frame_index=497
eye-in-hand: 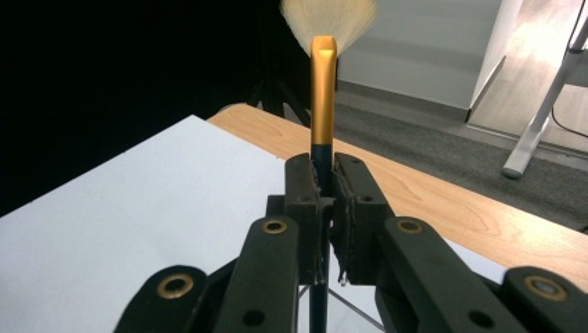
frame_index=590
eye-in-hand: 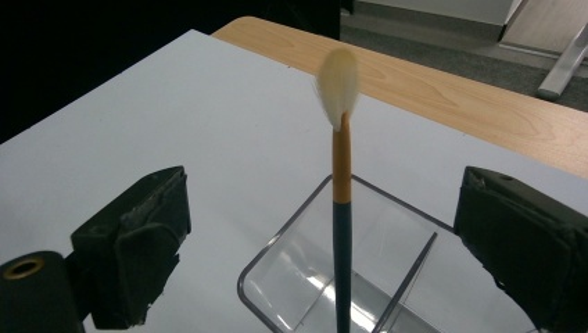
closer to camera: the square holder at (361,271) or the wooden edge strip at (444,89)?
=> The square holder.
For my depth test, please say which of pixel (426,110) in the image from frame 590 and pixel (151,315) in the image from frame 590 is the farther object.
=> Pixel (426,110) in the image from frame 590.
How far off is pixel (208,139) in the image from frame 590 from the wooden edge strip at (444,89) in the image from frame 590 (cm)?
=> 25.0 cm.
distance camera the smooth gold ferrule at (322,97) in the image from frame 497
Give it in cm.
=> 9.2 cm.
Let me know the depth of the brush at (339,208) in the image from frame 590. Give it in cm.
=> 11.6 cm.
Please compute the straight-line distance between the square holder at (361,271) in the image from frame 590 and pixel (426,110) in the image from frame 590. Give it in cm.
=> 19.0 cm.
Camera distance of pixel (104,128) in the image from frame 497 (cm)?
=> 83.4 cm.
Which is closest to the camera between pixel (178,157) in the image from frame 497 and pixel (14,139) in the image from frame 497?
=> Pixel (178,157) in the image from frame 497.
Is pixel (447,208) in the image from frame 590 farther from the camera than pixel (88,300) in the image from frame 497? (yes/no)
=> No.
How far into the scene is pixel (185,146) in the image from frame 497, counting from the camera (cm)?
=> 43.5 cm.
